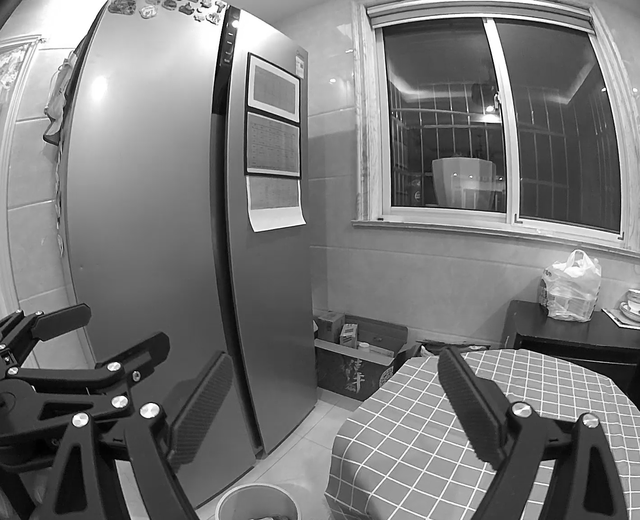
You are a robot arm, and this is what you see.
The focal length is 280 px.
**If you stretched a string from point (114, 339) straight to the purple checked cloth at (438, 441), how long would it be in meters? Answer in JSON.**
{"answer_m": 0.665}

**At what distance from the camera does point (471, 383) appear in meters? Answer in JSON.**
{"answer_m": 0.082}

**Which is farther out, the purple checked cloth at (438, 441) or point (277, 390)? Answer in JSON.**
{"answer": "point (277, 390)"}

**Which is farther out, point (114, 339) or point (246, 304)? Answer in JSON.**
{"answer": "point (246, 304)"}

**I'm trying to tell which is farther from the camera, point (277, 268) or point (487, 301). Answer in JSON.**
{"answer": "point (487, 301)"}

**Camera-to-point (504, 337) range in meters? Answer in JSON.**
{"answer_m": 1.033}

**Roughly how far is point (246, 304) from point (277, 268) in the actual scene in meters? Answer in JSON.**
{"answer_m": 0.183}

